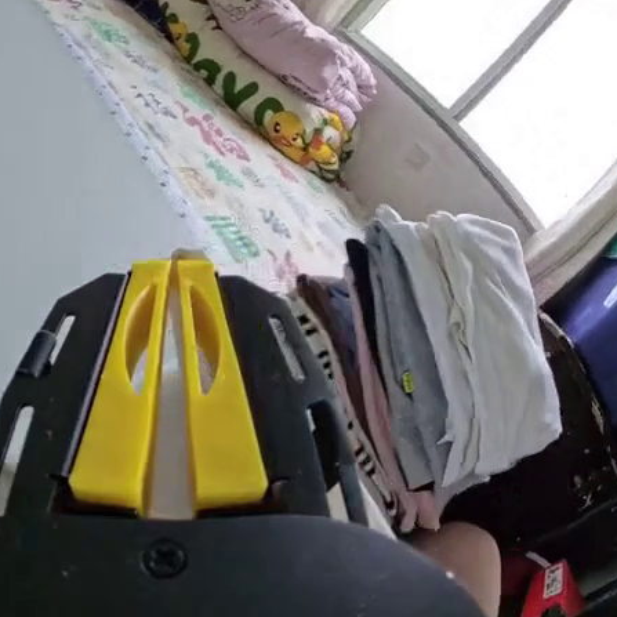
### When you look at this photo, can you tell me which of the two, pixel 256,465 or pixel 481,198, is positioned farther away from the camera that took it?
pixel 481,198

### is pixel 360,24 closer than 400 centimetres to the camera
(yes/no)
yes

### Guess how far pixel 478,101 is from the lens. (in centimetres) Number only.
167.2

